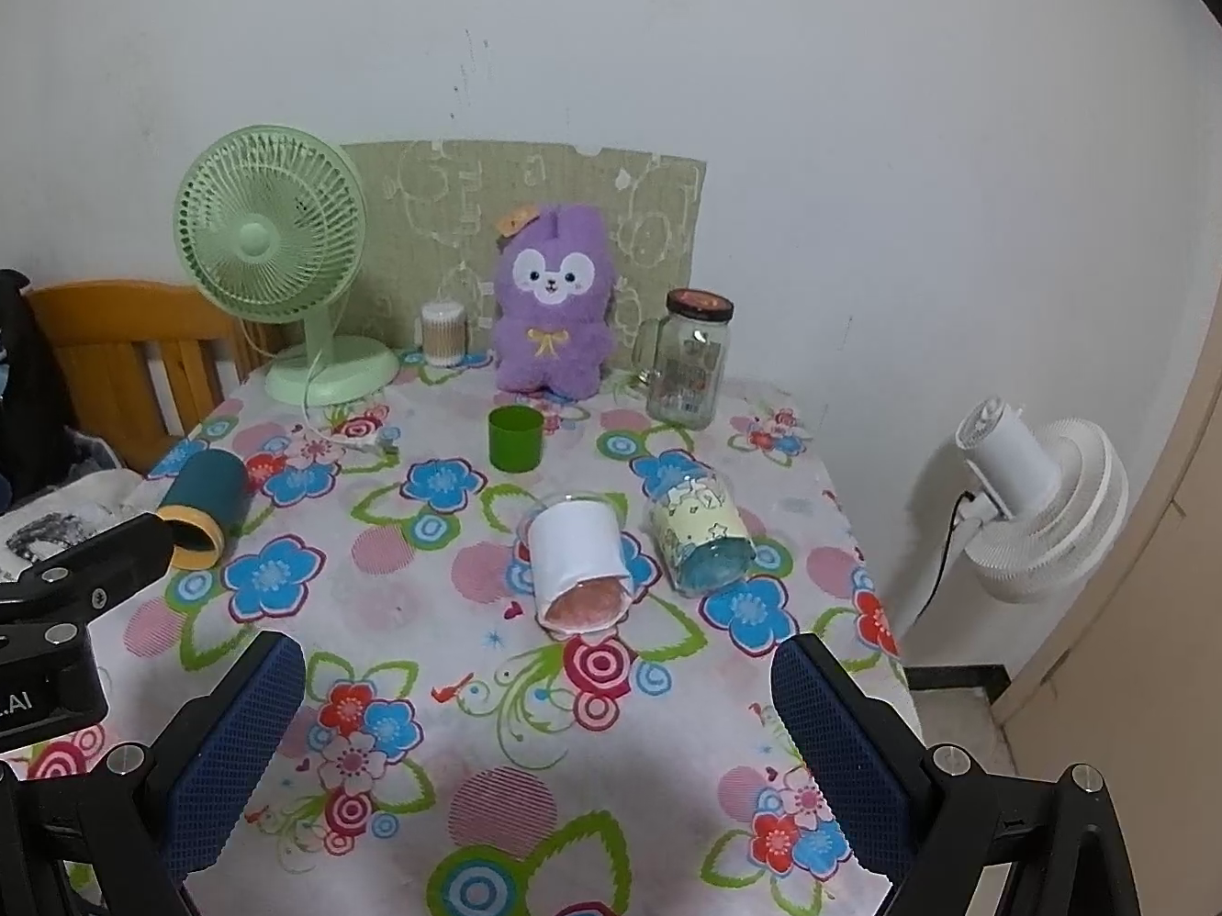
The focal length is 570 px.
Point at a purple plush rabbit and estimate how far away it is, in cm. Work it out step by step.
Location: (553, 279)
Opposite edges: (497, 299), (607, 303)
Span in pixels = sqrt((607 - 497)**2 + (303 - 299)**2) = 110 px
True span ~ 12.6 cm
Depth = focal length * true span / span in pixels = 570 * 12.6 / 110 = 65.3 cm
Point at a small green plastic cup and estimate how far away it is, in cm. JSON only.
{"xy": [518, 436], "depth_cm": 51.0}
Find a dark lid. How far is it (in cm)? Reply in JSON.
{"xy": [696, 304], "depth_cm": 54.5}
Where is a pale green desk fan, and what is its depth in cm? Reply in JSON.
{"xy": [267, 212], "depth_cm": 45.7}
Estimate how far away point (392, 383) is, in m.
0.674
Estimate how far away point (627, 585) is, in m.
0.401
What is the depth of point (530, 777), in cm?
29.3
